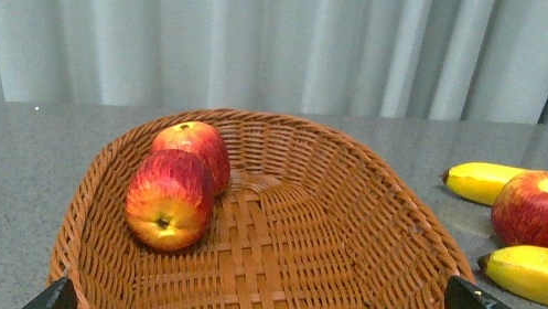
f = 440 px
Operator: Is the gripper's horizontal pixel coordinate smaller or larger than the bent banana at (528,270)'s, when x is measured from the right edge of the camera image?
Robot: larger
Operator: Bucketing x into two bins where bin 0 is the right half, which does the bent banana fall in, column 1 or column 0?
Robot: column 0
